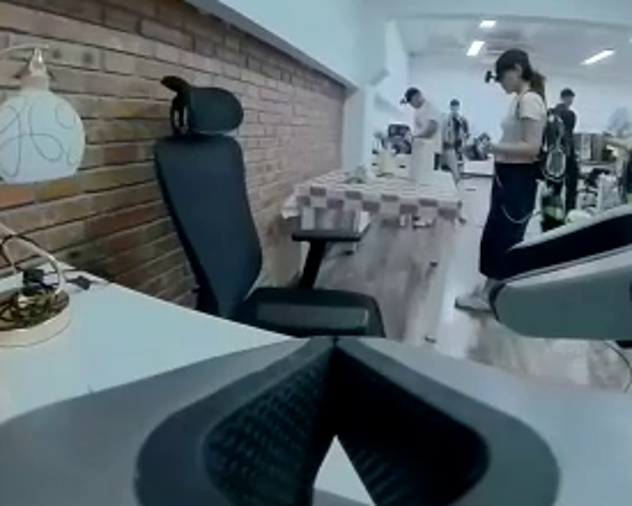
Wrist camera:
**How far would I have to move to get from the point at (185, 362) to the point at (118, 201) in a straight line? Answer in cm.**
59.5 cm

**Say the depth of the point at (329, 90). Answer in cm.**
234.9 cm

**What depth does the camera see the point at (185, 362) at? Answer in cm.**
44.3 cm

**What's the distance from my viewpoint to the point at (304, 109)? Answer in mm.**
1941 mm

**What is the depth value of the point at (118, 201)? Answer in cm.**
84.3 cm

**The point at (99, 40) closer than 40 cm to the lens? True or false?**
False

